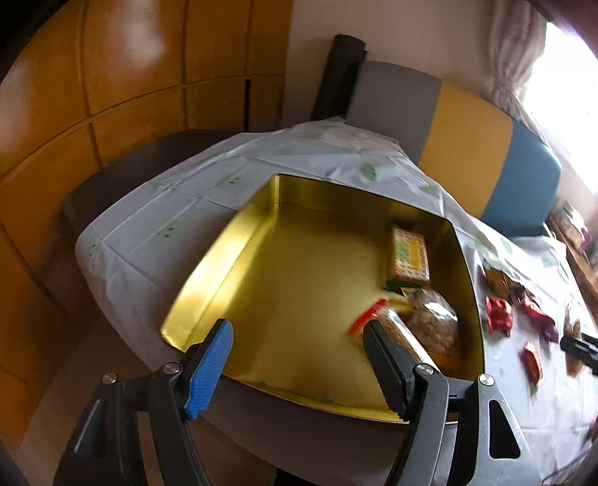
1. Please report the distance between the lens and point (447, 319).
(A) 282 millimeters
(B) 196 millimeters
(B) 196 millimeters
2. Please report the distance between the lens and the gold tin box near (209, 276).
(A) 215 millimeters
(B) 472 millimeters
(A) 215 millimeters
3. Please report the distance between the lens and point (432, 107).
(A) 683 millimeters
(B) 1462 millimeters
(A) 683 millimeters
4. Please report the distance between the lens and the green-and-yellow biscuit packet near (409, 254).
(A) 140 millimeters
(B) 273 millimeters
(B) 273 millimeters
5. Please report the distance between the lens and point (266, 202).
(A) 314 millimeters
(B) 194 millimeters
(A) 314 millimeters
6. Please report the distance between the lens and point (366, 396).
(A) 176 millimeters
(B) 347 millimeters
(A) 176 millimeters
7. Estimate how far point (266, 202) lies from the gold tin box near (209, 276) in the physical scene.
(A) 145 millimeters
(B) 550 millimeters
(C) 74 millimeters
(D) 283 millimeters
(A) 145 millimeters
